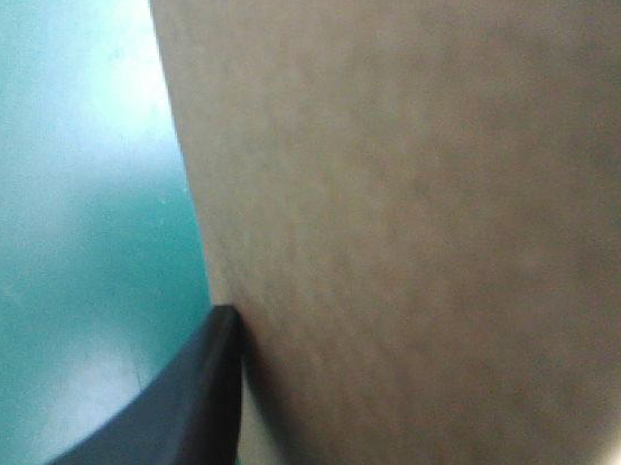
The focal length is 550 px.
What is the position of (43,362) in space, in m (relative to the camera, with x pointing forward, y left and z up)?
(0.277, 0.132, -0.064)

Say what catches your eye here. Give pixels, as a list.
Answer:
- board [422, 226]

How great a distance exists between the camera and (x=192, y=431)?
73 mm

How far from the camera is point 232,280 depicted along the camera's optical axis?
4.10 inches

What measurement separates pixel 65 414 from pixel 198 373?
229 millimetres

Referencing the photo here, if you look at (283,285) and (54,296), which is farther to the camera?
(54,296)

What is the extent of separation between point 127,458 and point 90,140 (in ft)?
0.830

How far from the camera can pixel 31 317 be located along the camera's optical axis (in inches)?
10.86

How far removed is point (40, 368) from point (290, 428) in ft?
0.740

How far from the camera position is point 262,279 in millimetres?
84

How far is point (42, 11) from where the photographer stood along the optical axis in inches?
11.04

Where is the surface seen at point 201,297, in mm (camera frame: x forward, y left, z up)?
(310, 61, -36)

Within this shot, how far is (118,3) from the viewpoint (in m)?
0.295

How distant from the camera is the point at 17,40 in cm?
27.6

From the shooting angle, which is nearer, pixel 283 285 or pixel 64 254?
pixel 283 285

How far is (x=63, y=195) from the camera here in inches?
11.14

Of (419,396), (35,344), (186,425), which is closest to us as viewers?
(419,396)

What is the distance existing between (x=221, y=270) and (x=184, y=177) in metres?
0.207
